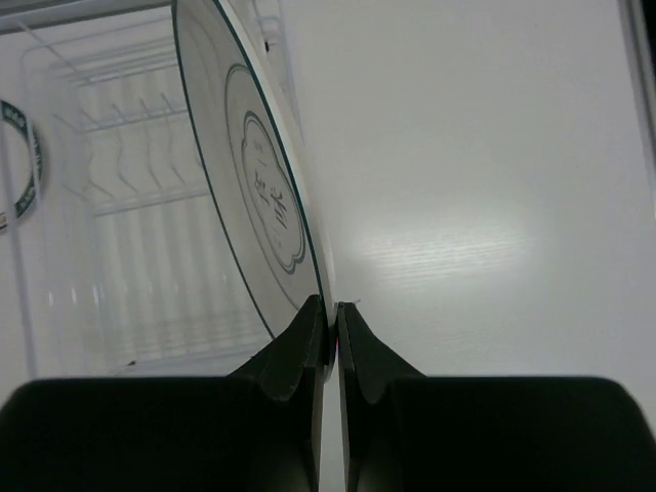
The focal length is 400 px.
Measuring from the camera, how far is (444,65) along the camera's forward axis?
0.49 metres

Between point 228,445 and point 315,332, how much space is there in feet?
0.23

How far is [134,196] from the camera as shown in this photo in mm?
511

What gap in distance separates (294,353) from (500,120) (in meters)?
0.48

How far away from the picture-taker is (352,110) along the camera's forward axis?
1.634ft

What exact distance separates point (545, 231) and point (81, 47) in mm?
639

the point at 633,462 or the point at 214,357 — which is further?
the point at 214,357

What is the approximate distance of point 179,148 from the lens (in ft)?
1.68

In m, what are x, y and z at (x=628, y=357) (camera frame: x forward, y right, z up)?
(0.457, 0.336, -0.122)

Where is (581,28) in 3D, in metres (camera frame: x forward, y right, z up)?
(0.485, 0.300, 0.271)

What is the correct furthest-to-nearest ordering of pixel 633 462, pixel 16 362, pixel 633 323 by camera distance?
pixel 16 362, pixel 633 323, pixel 633 462

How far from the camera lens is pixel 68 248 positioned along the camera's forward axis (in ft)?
1.68

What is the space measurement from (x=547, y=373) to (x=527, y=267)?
0.12 meters

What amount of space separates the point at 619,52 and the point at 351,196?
0.37 meters

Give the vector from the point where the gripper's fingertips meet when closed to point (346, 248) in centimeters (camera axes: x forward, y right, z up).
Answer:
(33.8, 1.7, 2.4)

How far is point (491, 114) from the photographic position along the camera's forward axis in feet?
1.59

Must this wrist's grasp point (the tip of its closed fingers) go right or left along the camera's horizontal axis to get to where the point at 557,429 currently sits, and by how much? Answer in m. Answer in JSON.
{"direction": "right", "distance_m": 0.020}

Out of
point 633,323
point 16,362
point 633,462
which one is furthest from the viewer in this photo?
point 16,362

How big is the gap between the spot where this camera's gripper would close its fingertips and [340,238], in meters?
0.34

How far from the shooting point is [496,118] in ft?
1.59

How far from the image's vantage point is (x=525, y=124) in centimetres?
48.3

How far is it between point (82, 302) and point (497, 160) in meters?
0.55

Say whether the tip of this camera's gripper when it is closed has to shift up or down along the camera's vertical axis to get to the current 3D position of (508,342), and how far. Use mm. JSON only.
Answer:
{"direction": "down", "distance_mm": 86}

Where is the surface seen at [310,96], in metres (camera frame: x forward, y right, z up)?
(0.503, -0.032, 0.192)

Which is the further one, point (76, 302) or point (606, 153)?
point (76, 302)

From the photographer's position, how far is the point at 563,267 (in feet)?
1.54

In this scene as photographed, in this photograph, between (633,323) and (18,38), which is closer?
(633,323)
